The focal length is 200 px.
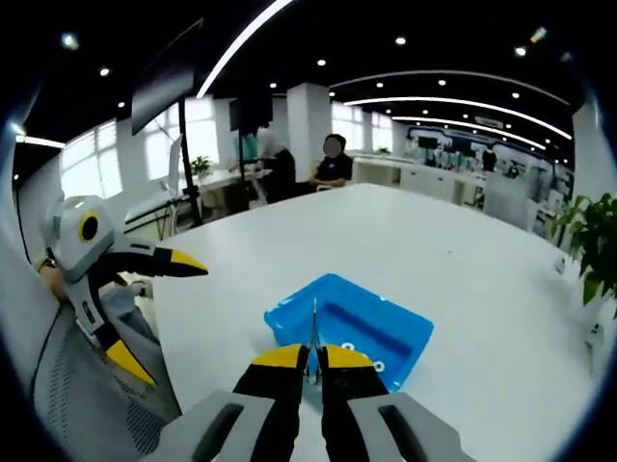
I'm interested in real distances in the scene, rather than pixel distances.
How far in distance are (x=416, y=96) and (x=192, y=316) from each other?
539.7 centimetres

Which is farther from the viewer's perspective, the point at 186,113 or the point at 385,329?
the point at 186,113

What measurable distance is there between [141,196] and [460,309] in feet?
14.540

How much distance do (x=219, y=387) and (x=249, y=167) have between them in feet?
7.582

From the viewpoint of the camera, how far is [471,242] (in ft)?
1.560

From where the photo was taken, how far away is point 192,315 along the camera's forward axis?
28.8cm

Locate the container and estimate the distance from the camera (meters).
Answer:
(352,328), 0.262 meters

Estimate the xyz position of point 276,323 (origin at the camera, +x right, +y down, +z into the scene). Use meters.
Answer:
(-0.039, 0.086, 0.215)

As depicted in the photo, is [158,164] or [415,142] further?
[415,142]

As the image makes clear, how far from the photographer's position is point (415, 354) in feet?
0.550

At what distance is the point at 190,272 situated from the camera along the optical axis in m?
0.200

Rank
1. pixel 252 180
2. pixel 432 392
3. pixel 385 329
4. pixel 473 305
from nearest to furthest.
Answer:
1. pixel 432 392
2. pixel 385 329
3. pixel 473 305
4. pixel 252 180

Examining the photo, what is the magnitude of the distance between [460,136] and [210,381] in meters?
6.057

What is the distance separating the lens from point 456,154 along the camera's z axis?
3773 mm

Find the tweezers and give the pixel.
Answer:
(315, 337)

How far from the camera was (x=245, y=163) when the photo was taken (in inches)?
67.68

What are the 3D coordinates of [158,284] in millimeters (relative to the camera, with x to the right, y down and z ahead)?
(-340, 82, 358)

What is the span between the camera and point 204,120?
3122 millimetres

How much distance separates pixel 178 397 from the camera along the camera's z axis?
0.513ft
